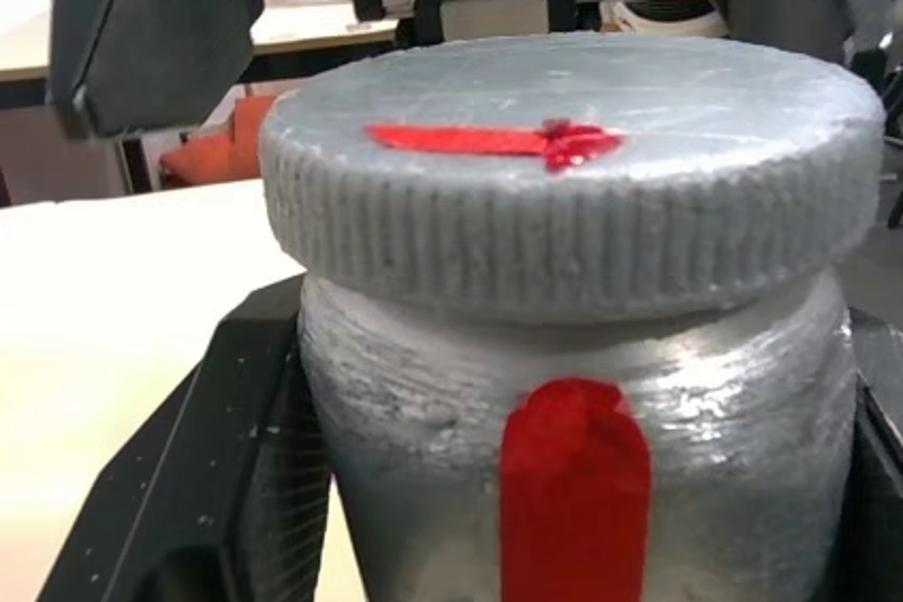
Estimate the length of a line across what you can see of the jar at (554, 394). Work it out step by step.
Real size ~ 4.3 cm
Edges: (314, 394), (854, 394)
Apparent size = 854 - 314 = 540 px
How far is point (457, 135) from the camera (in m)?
0.06
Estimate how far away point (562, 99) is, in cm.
6.9
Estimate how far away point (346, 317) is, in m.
0.07
